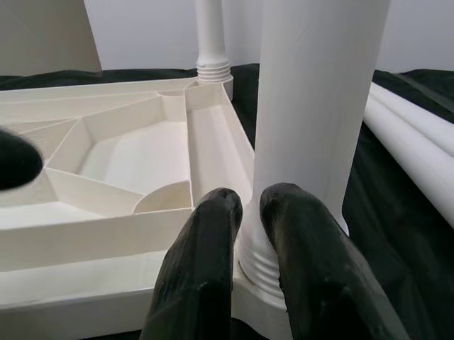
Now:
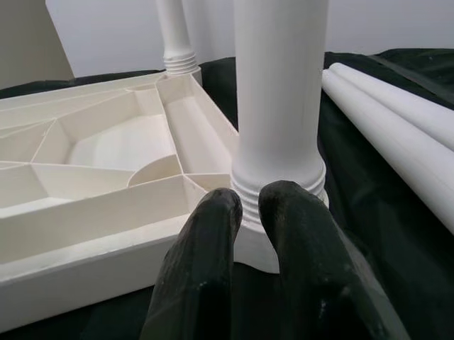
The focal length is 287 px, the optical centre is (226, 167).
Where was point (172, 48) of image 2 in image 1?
[206, 54]
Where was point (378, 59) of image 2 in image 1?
[405, 78]
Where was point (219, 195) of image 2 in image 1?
on the gripper
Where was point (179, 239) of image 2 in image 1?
on the gripper
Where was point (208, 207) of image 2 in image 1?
on the gripper
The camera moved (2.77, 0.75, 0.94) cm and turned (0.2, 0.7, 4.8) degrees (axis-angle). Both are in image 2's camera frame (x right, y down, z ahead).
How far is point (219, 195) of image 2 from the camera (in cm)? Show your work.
Same point in image 1: it moves with the camera, so can't triangulate
Estimated depth ≈ 8.4 cm
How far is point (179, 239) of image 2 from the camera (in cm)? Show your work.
Same point in image 1: it moves with the camera, so can't triangulate
Estimated depth ≈ 7.2 cm
